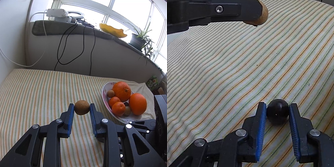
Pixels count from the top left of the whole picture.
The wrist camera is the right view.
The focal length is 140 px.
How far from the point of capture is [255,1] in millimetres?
90

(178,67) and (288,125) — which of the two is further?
(178,67)

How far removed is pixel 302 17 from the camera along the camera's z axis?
0.666ft

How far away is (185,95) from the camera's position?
0.18 m

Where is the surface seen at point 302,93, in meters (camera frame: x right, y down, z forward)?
(0.054, 0.012, 0.135)

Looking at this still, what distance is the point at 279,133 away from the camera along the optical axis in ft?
0.39

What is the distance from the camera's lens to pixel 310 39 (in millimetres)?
171

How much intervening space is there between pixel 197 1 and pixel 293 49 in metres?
0.14

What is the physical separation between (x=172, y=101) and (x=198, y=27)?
0.19 metres

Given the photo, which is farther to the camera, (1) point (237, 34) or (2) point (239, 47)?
(1) point (237, 34)

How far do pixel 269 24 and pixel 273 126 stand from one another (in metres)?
0.17

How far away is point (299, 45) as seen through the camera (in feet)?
0.56

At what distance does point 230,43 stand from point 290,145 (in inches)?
6.84

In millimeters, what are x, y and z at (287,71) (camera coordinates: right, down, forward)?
(43, -14, 156)

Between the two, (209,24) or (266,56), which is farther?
(209,24)

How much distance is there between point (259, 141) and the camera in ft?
0.24

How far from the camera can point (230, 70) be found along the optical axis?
18.2 centimetres
